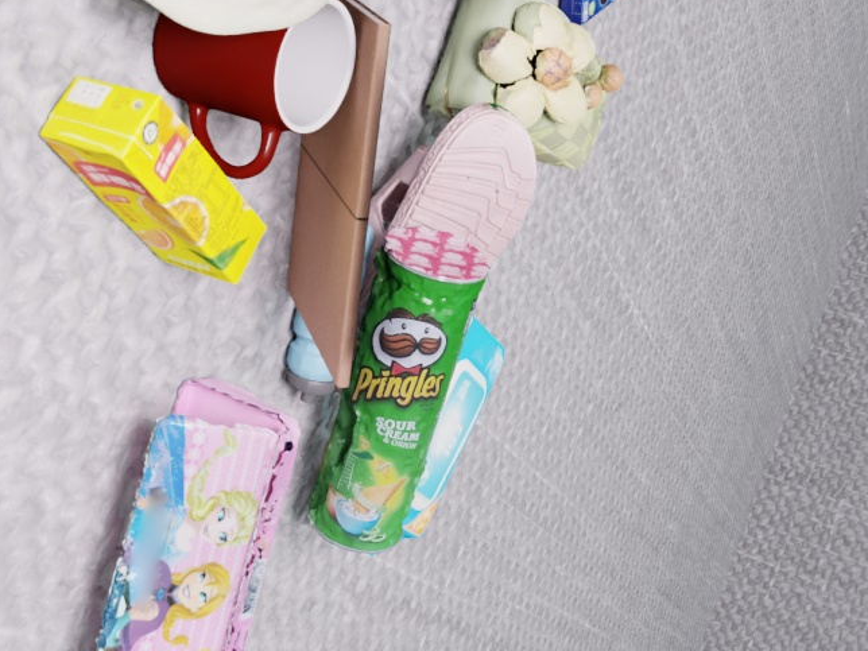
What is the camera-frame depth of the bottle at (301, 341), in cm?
84.1
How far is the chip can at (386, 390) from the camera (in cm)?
83.6
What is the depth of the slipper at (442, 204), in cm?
88.2
